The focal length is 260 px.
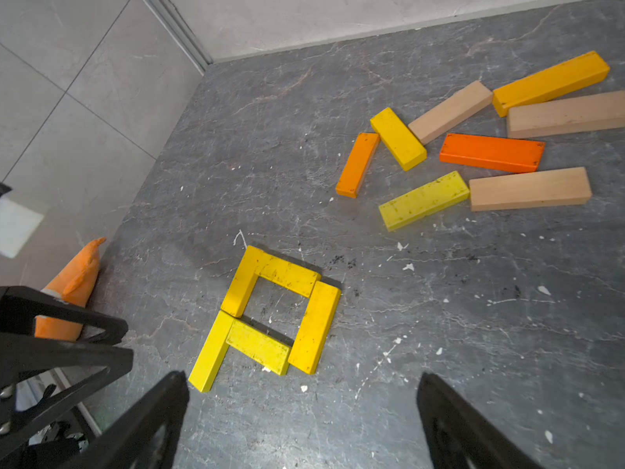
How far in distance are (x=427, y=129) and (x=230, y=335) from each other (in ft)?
1.124

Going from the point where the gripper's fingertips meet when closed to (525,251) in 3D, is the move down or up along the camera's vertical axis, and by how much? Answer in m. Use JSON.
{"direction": "up", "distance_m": 0.036}

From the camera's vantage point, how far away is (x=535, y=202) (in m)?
0.254

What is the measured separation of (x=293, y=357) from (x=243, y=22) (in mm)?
635

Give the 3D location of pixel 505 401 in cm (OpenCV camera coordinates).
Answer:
(15.8, 12.8, 22.0)

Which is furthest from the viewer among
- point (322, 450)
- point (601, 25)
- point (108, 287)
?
point (108, 287)

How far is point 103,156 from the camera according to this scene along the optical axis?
1.859ft

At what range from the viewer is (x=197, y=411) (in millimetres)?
326

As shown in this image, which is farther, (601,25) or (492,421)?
(601,25)

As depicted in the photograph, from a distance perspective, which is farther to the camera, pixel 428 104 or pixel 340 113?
pixel 340 113

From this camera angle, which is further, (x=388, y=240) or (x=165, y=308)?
(x=165, y=308)

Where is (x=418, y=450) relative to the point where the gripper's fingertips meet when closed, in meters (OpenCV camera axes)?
(0.094, 0.124, 0.135)

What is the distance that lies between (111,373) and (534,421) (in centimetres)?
31.9

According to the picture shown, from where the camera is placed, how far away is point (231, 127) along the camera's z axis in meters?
0.525

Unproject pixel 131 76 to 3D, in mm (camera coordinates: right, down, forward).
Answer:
(-409, -332, 579)

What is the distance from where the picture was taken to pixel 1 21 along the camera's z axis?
0.419 m

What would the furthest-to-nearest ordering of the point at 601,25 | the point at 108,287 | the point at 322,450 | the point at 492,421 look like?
the point at 108,287 → the point at 601,25 → the point at 322,450 → the point at 492,421

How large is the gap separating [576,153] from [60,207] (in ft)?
2.699

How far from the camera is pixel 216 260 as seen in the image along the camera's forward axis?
1.335 feet

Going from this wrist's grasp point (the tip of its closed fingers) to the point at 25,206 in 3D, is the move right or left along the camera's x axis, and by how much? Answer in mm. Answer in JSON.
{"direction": "left", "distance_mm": 165}

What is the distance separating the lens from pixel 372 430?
0.248 metres

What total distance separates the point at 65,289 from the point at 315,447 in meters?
0.496

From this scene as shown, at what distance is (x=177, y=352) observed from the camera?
37.2 cm

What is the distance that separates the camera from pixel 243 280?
35.4cm

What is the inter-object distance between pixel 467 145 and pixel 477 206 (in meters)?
0.070

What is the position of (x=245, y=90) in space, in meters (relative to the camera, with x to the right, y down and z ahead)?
(-0.145, -0.287, 0.556)

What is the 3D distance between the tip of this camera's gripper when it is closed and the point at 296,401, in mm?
224
